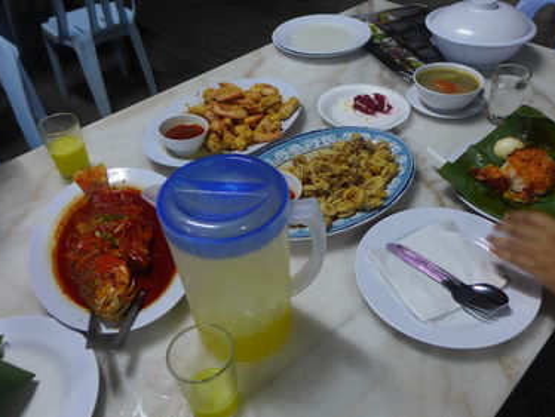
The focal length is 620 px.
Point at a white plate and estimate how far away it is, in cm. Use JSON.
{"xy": [459, 319], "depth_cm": 74.5}
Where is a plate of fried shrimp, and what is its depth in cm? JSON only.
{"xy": [230, 117], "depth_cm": 109.1}
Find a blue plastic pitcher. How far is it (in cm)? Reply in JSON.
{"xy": [239, 247], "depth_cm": 59.6}
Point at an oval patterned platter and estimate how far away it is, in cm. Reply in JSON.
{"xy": [327, 140], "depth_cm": 104.5}
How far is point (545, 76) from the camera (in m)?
1.240
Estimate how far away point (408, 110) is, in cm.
112.7
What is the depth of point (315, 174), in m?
0.945
